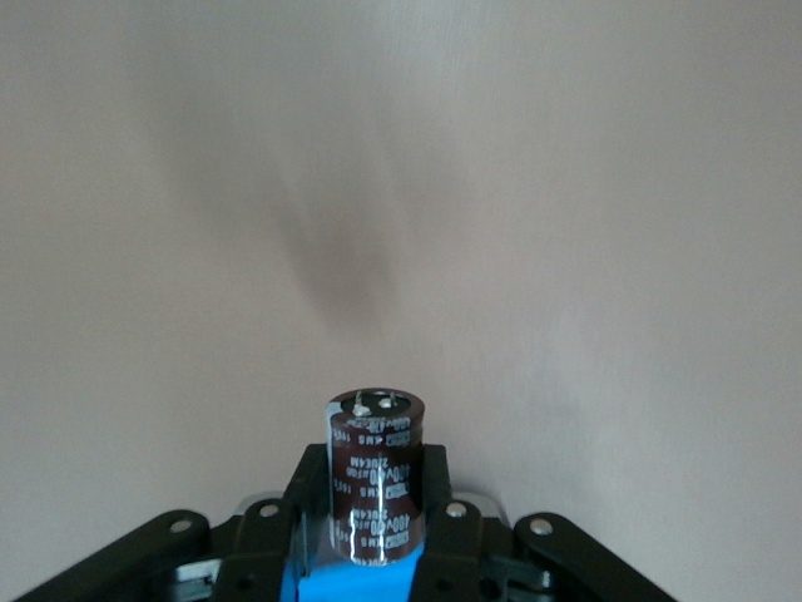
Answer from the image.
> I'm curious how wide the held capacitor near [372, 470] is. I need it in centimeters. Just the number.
2.7
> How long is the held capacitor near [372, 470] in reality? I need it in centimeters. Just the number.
5.2
